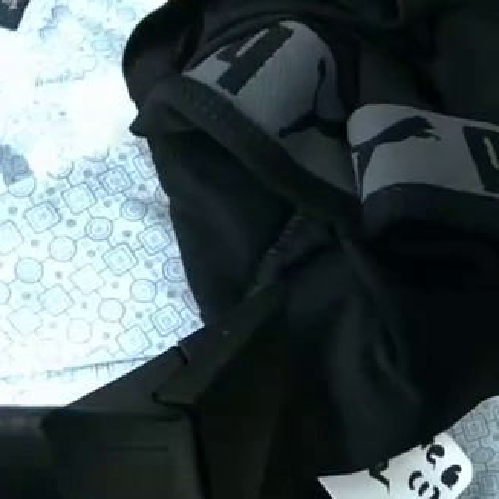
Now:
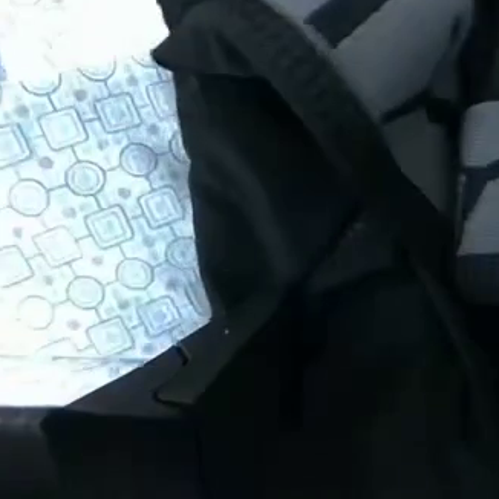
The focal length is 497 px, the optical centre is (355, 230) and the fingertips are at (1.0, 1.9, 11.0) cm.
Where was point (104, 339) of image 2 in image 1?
[129, 342]
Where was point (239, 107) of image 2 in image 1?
[191, 150]
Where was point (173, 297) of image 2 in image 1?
[174, 304]
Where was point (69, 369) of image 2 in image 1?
[107, 370]
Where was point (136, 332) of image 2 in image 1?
[151, 334]
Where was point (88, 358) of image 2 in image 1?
[119, 360]
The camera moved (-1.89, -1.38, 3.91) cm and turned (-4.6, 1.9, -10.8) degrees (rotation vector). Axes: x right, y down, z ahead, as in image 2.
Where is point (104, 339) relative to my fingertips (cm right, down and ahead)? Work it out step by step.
Same point in image 1: (129, 342)
Lens distortion: small
Corrected for the turn = (129, 342) rotated by (4.6, -1.9, 10.8) degrees = (98, 257)
Shift in y = 257 − 339 = -82 px
Pixels from centre = 257 − 230 = 27 px
Depth = (focal length × move down − pixels from centre × move ahead) / shift = (497 × (-1.38) − 27 × 3.91) / (-82) = (-685.86 − 105.57) / (-82) = -791.43 / (-82) = 9.7 cm
Right of the camera = (x − centre x) × depth / focal length = (104 − 355) × 9.7 / 497 = -4.9 cm
Down from the camera = (y − centre y) × depth / focal length = (339 − 230) × 9.7 / 497 = 2.1 cm
Offset = (right, down, depth) − fingertips = (-4.9, 2.1, 9.7) − (1.0, 1.9, 11.0) = (-5.9, 0.2, -1.3) cm
Between the fingers? no
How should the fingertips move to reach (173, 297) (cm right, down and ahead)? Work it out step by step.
Same point in image 1: (174, 304)
Lens distortion: small
Corrected for the turn = (174, 304) rotated by (4.6, -1.9, 10.8) degrees = (149, 228)
Shift in y = 228 − 297 = -69 px
Pixels from centre = 228 − 230 = -2 px
Depth = (focal length × move down − pixels from centre × move ahead) / shift = (497 × (-1.38) − (-2) × 3.91) / (-69) = (-685.86 − (-7.82)) / (-69) = -678.04 / (-69) = 9.8 cm
Right of the camera = (x − centre x) × depth / focal length = (173 − 355) × 9.8 / 497 = -3.6 cm
Down from the camera = (y − centre y) × depth / focal length = (297 − 230) × 9.8 / 497 = 1.3 cm
Offset = (right, down, depth) − fingertips = (-3.6, 1.3, 9.8) − (1.0, 1.9, 11.0) = (-4.6, -0.6, -1.2) cm
Between the fingers? maybe
